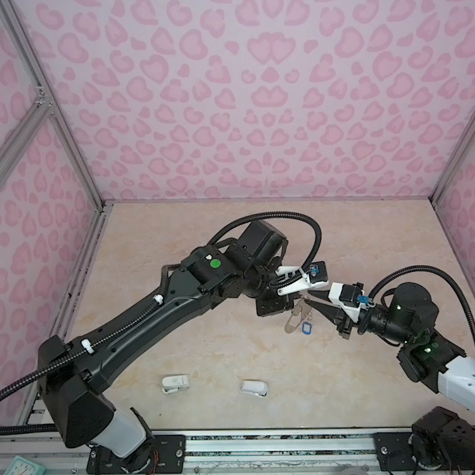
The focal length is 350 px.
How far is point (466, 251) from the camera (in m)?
1.122
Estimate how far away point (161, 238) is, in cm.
113.0
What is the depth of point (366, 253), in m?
1.088
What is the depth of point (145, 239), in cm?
112.4
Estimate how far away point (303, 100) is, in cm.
98.7
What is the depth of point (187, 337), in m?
0.920
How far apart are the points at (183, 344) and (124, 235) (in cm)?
43.1
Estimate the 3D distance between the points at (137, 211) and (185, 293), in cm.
81.3
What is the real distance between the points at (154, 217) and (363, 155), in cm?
71.4
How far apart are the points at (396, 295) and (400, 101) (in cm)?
63.5
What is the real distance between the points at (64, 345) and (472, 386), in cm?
57.4
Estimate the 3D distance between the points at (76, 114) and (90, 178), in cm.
23.2
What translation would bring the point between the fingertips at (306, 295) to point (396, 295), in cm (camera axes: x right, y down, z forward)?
13.1, -2.4, -12.7
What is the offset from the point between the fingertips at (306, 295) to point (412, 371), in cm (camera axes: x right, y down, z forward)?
15.8, 10.4, -12.6
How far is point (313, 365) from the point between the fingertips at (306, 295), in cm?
25.4
